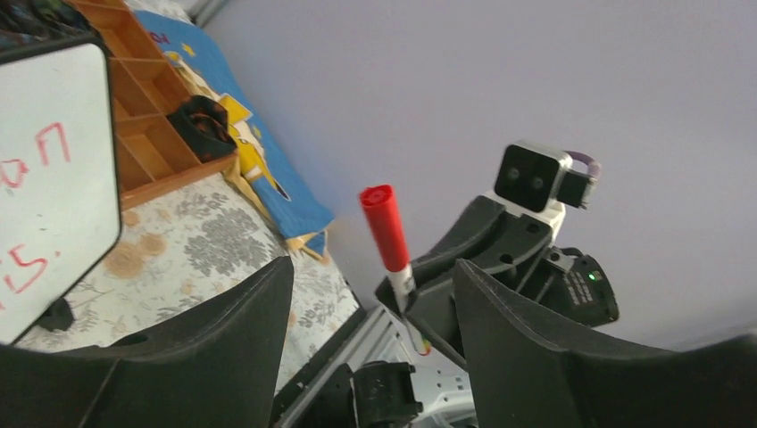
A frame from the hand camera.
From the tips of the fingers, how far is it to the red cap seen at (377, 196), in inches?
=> Around 1.3 inches.
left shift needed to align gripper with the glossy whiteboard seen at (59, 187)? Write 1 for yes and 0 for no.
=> 1
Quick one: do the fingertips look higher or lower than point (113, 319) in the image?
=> Higher.
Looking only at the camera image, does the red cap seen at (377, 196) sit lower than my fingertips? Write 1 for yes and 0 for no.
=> 0.
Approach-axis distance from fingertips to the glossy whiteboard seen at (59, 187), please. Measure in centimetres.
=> Around 12.0 centimetres.
